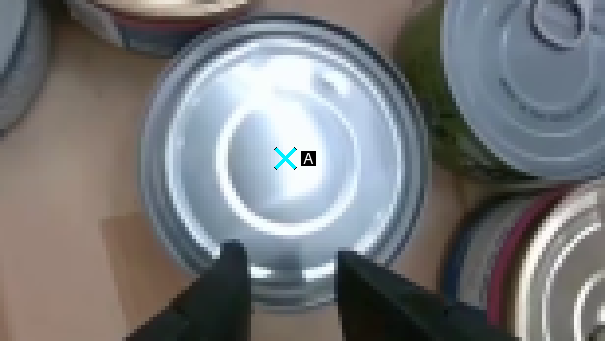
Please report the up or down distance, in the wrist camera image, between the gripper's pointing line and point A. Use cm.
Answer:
Up 1.9 cm.
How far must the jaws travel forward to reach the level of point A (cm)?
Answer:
Roughly 2.7 cm.
